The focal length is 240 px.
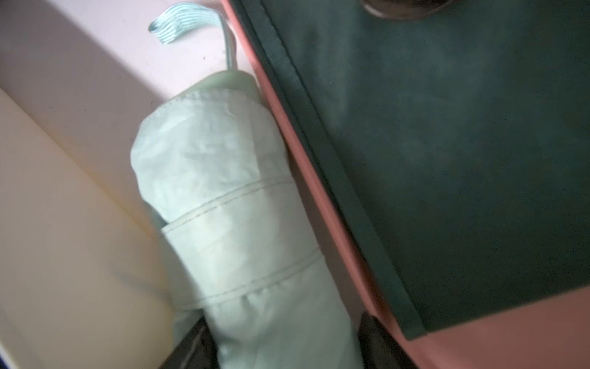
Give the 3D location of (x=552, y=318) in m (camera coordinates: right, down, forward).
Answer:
(0.091, 0.044, 0.089)

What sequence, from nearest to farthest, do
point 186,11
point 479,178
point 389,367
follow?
1. point 389,367
2. point 479,178
3. point 186,11

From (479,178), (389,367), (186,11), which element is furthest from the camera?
(186,11)

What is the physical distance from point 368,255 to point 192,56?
12.6 cm

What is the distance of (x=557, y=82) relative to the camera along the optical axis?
80 millimetres

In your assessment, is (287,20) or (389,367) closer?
(389,367)

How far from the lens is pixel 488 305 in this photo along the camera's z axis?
0.09 m

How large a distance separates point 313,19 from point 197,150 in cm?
7.1

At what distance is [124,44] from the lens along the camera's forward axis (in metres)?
0.14

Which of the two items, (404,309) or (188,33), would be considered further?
(188,33)

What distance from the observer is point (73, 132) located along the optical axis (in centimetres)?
15.5

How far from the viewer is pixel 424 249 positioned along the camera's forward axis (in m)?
0.09

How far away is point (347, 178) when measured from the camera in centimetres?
10.1

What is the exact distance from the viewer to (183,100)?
0.273 ft

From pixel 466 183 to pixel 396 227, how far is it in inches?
1.08

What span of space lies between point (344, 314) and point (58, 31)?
0.23 meters

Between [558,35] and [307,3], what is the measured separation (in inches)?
3.36

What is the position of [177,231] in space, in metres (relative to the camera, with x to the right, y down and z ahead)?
(-0.039, 0.014, 0.078)

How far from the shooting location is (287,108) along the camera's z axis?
0.10 metres

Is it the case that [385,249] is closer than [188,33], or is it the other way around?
[385,249]

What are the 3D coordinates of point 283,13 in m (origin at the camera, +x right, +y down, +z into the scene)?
(-0.005, -0.069, 0.107)

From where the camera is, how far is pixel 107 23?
14.4 cm

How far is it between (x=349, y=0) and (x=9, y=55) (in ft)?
0.78
